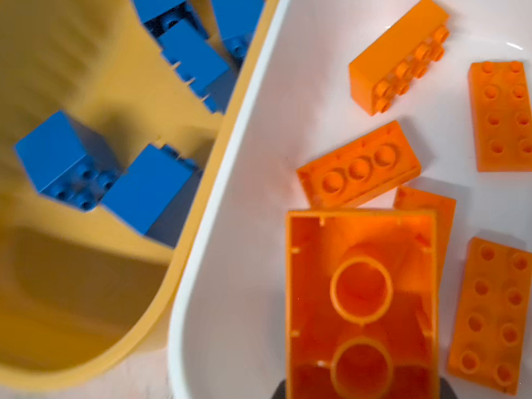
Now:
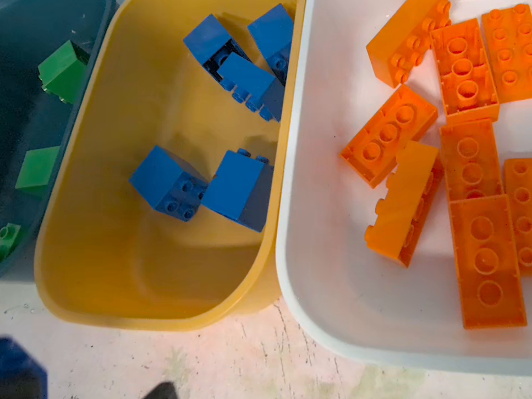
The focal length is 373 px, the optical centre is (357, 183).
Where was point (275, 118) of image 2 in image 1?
[222, 113]
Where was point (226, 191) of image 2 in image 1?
[136, 195]
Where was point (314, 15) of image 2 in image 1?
[290, 3]
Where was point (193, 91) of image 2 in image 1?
[126, 51]
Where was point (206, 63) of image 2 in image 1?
[149, 22]
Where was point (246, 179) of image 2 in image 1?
[165, 186]
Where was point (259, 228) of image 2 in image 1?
[172, 245]
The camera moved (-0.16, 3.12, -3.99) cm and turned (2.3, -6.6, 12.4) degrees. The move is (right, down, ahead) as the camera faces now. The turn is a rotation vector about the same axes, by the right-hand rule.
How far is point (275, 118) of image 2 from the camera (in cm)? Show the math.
Match in image 1: (222, 113)
Lens distortion: small
Corrected for the turn = (222, 113) rotated by (-2.3, 6.6, -12.4) degrees = (259, 155)
Parallax in y = 155 - 118 = 37 px
Pixels from centre = 155 - 183 = -28 px
Depth = (focal length * move down - pixels from centre * move ahead) / parallax = (373 * 3.12 - (-28) * (-3.99)) / 37 = (1163.76 - 111.72) / 37 = 1052.04 / 37 = 28.4 cm
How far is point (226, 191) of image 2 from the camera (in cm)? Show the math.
Match in image 1: (136, 195)
Lens distortion: small
Corrected for the turn = (136, 195) rotated by (-2.3, 6.6, -12.4) degrees = (198, 249)
Parallax in y = 249 - 191 = 58 px
Pixels from centre = 249 - 183 = 66 px
Depth = (focal length * move down - pixels from centre * move ahead) / parallax = (373 * 3.12 - 66 * (-3.99)) / 58 = (1163.76 - (-263.34)) / 58 = 1427.1 / 58 = 24.6 cm
